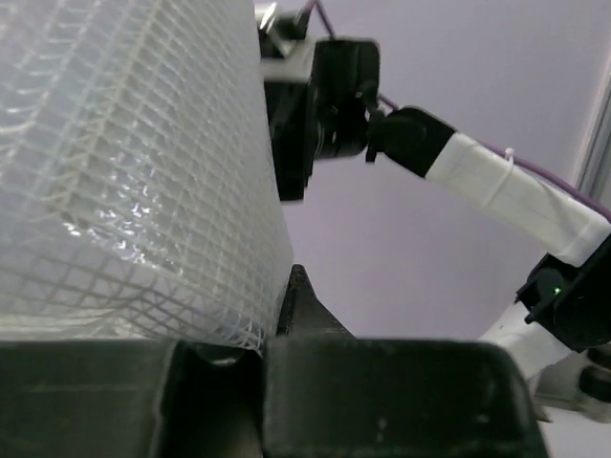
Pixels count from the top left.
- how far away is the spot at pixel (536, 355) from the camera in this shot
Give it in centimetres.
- 43.6 centimetres.
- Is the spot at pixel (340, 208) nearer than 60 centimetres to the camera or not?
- No.
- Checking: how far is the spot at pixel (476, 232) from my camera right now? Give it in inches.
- 28.4 inches.
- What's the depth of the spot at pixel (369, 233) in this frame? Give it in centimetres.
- 74.8 centimetres.
